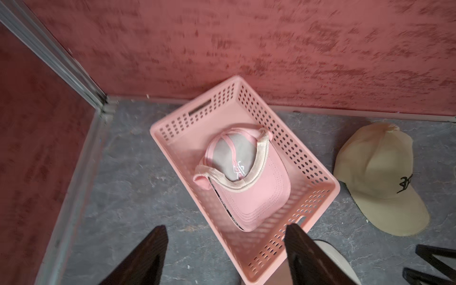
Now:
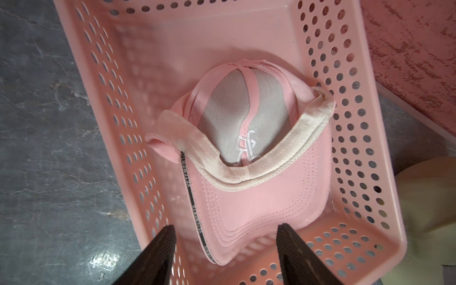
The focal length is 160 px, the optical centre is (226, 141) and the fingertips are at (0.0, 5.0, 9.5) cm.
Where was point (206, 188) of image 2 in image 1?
[225, 193]
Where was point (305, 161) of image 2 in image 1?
[269, 163]
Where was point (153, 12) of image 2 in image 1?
[180, 132]
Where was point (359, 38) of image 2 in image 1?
[263, 104]
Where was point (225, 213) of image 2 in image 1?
[239, 204]
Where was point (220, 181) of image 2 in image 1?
[230, 188]
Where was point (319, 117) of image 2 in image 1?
[264, 141]
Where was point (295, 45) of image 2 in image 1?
[246, 114]
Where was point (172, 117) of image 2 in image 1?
[200, 166]
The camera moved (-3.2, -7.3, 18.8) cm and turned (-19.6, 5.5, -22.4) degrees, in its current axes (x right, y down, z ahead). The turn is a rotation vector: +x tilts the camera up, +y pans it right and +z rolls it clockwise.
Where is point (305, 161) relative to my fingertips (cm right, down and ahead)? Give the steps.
In image 1: (269, 163)
Lens distortion: small
With the camera's turn undone = (269, 163) rotated by (19.6, -5.5, 22.4) degrees = (252, 121)
Parallax in x = 252 - 305 = -53 px
Pixels from centre = 252 - 226 = 26 px
Depth = (focal length × move right - pixels from centre × move ahead) / parallax = (160 × (-3.2) - 26 × 18.8) / (-53) = (-512 - 488.8) / (-53) = -1000.8 / (-53) = 18.9 cm
Right of the camera ≈ 9.3 cm
Down from the camera ≈ 2.2 cm
From the fingertips = (right, down, depth) - fingertips = (9.3, 2.2, 18.9) - (0.0, 5.0, 9.5) = (9.3, -2.8, 9.4) cm
Would closing now pinch that exact spot? no
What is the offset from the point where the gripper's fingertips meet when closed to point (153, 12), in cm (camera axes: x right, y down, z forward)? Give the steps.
In image 1: (180, 132)
Lens distortion: small, but non-square pixels can throw off triangulation
Estimated depth ≈ 17.1 cm
Right of the camera ≈ -7.8 cm
Down from the camera ≈ -12.9 cm
From the fingertips = (right, down, depth) - fingertips = (-7.8, -12.9, 17.1) - (0.0, 5.0, 9.5) = (-7.8, -17.9, 7.6) cm
Would closing now pinch that exact spot? no
